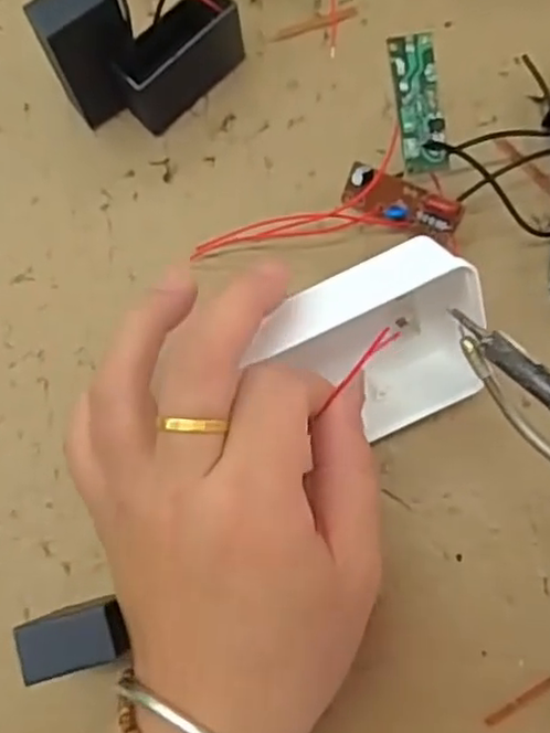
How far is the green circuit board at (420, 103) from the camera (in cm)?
23.8
